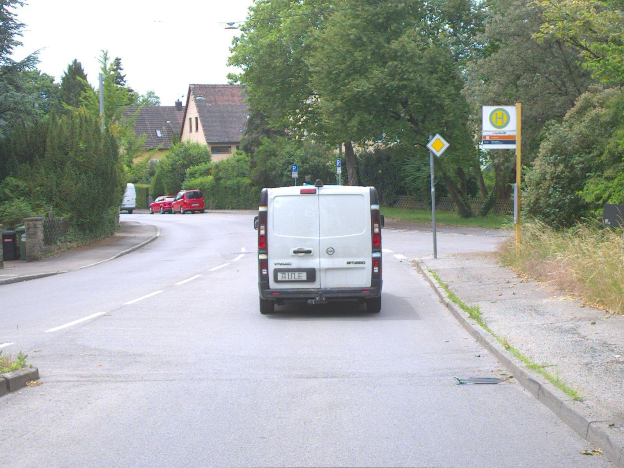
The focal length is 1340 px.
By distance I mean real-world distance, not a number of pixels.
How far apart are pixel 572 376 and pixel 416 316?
25.9 ft

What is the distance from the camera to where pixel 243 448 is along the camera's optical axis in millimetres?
8855

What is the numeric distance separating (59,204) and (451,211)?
25024 millimetres

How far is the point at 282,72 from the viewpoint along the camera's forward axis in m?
73.1

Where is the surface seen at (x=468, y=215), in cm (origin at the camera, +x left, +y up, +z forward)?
(-732, 86, 6219)

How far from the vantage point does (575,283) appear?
20.9 m

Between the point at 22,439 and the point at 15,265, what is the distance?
28.2 m

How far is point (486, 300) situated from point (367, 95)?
37.7 metres

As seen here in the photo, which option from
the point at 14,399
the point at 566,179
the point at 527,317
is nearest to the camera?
the point at 14,399

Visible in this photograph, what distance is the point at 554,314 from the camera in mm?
17571

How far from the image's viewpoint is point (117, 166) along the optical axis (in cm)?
4714

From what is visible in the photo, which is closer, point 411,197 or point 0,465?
point 0,465

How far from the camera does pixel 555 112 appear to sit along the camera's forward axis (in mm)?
32837

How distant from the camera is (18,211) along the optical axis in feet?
146

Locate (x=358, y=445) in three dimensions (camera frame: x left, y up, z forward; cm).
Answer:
(-30, -138, 875)

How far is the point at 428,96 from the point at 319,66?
6584 millimetres

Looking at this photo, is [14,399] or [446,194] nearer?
[14,399]

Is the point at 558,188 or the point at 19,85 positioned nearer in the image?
the point at 558,188

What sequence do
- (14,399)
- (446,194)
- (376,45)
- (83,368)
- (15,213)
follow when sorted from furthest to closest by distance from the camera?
(446,194) → (376,45) → (15,213) → (83,368) → (14,399)

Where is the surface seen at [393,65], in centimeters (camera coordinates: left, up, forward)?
(-366, 748, 5974)

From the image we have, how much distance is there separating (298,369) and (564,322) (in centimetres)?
460

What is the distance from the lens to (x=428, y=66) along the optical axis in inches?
2172

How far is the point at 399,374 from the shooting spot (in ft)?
41.5
